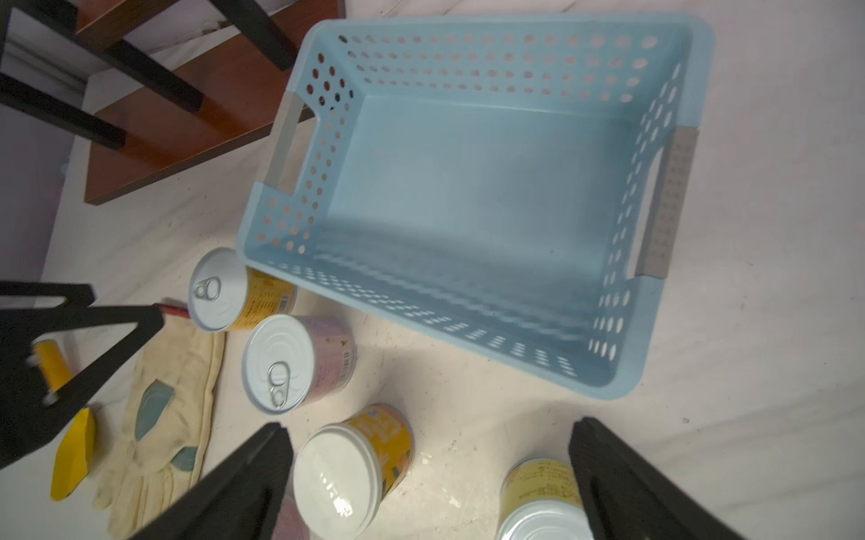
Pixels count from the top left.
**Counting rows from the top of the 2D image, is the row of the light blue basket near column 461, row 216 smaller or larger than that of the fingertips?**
Smaller

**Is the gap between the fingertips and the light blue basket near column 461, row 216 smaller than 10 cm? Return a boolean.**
False

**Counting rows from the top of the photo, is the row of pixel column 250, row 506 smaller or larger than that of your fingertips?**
Larger

